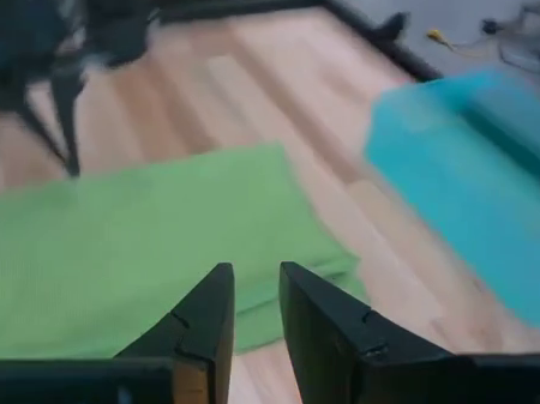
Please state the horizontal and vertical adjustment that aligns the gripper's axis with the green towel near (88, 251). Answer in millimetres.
left by 120 / down by 91
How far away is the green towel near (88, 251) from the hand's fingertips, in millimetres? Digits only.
246
